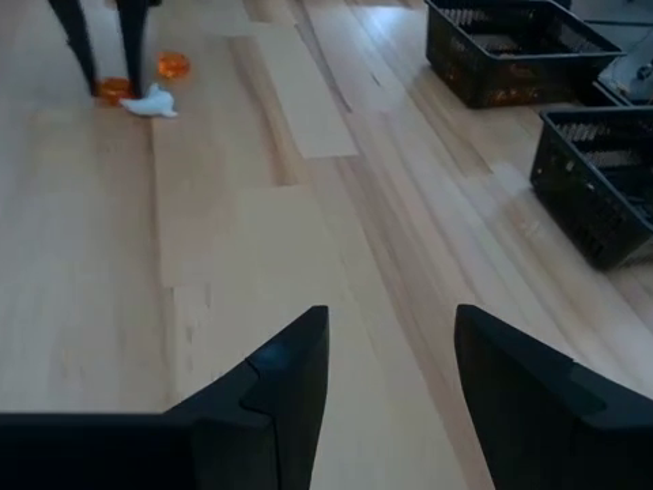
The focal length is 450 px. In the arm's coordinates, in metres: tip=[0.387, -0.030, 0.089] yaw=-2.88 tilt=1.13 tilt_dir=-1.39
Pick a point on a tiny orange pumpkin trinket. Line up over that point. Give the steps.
Tiny orange pumpkin trinket: pixel (173, 63)
Spot straight below the gripper: (335, 458)
Gap right in the image: about -0.134 m
Gap up in the image: about 0.272 m
Image right, in the arm's axes = (cos(yaw), sin(yaw)) = (cos(-2.88), sin(-2.88)) = (-0.966, -0.259)
Image up, in the arm's axes = (-sin(yaw), cos(yaw)) = (0.259, -0.966)
Move = gap right * image right + gap up * image up = -0.134 * (-0.966, -0.259) + 0.272 * (0.259, -0.966) = (0.200, -0.228) m
Goal = tip + move = (0.387, -0.030) + (0.200, -0.228) = (0.587, -0.258) m
Length of the move = sqrt(0.200^2 + (-0.228)^2) = 0.303 m
Already lined up (within 0.02 m)? 0.303 >= 0.02, so no
